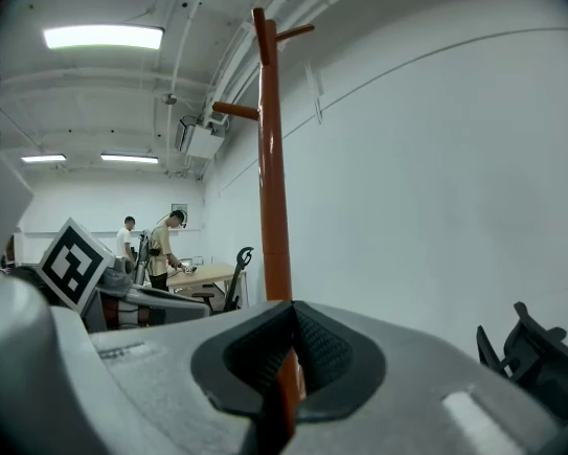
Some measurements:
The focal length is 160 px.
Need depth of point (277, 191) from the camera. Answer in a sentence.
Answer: Point (277, 191) appears at a camera distance of 17.9 cm.
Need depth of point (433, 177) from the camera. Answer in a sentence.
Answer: Point (433, 177) appears at a camera distance of 53.1 cm.
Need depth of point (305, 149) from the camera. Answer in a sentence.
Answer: Point (305, 149) appears at a camera distance of 119.3 cm.
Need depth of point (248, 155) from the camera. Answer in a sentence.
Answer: Point (248, 155) appears at a camera distance of 203.2 cm.
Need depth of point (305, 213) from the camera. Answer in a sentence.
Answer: Point (305, 213) appears at a camera distance of 121.8 cm.
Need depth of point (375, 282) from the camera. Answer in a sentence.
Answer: Point (375, 282) appears at a camera distance of 79.0 cm.
